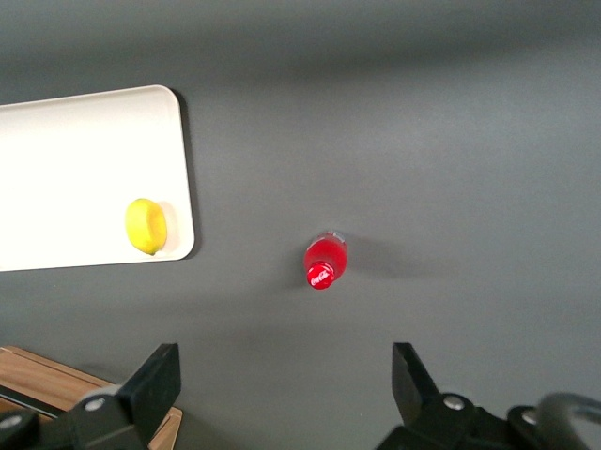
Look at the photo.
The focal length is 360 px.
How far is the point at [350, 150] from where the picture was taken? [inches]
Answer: 20.6 in
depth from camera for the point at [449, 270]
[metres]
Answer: 0.525 m
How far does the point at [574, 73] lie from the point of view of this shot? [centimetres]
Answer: 48.0 cm
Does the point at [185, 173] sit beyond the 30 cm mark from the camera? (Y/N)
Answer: Y
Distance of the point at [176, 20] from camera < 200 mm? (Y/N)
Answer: N
